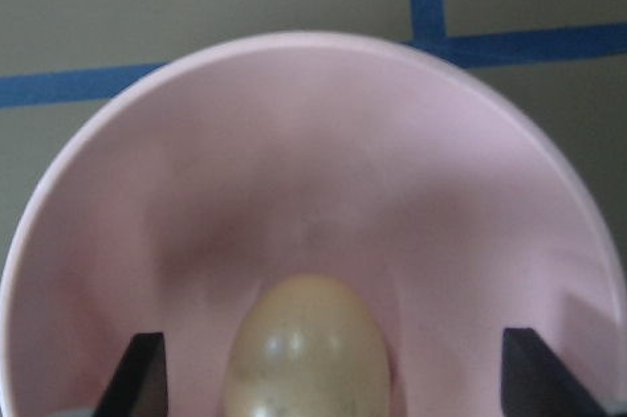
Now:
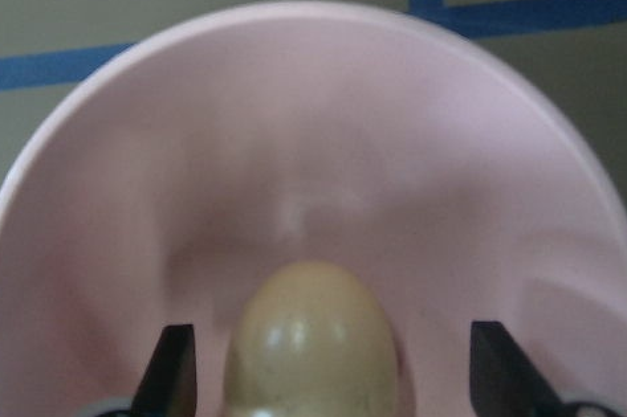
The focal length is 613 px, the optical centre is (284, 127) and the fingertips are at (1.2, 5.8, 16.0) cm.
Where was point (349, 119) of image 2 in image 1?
[355, 142]
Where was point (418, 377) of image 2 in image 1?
[410, 388]
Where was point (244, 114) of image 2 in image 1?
[256, 134]
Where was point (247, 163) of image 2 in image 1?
[253, 181]
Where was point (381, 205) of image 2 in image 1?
[383, 224]
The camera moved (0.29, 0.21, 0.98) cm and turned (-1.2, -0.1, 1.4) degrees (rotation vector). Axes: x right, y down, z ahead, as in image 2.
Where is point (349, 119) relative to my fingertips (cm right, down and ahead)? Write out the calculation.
Match in image 1: (355, 142)
Lens distortion: small
Without the rotation = (355, 142) rotated by (1.2, 0.1, -1.4) degrees = (356, 127)
Shift in y = 127 − 119 = 8 px, too small to triangulate
Depth by eye ≈ 15.5 cm
Right of the camera = (x − centre x) × depth ÷ focal length = (349 − 284) × 15.5 ÷ 613 = 1.6 cm
Down from the camera = (y − centre y) × depth ÷ focal length = (119 − 127) × 15.5 ÷ 613 = -0.2 cm
From the fingertips = (right, down, depth) − fingertips = (1.6, -0.2, 15.5) − (1.2, 5.8, 16.0) = (0.4, -6.0, -0.5) cm
Would closing now pinch that exact spot? no
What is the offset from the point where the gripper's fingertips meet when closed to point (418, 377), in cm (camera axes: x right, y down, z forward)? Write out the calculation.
Match in image 1: (410, 388)
Lens distortion: small
Without the rotation = (410, 388) rotated by (1.2, 0.1, -1.4) degrees = (416, 370)
Shift in y = 370 − 377 = -7 px, too small to triangulate
Depth by eye ≈ 16.5 cm
Right of the camera = (x − centre x) × depth ÷ focal length = (418 − 284) × 16.5 ÷ 613 = 3.6 cm
Down from the camera = (y − centre y) × depth ÷ focal length = (377 − 127) × 16.5 ÷ 613 = 6.7 cm
From the fingertips = (right, down, depth) − fingertips = (3.6, 6.7, 16.5) − (1.2, 5.8, 16.0) = (2.4, 0.9, 0.5) cm
Would closing now pinch that exact spot? maybe
